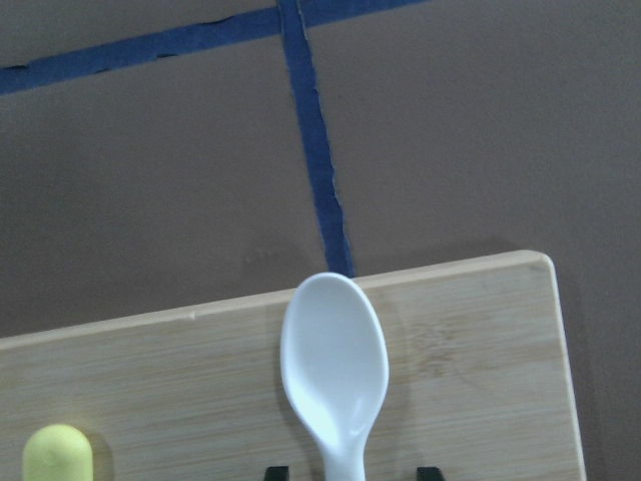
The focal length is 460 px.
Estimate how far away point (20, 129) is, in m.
0.17
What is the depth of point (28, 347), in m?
0.16
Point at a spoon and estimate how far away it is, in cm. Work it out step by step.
Pixel: (333, 372)
Edges: (281, 376), (389, 376)
Span in the image = 389 − 281 = 108 px
Physical span ≈ 3.3 cm
Depth = focal length × physical span ÷ span in the image = 460 × 3.3 ÷ 108 = 14.1 cm
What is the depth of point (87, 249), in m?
0.17
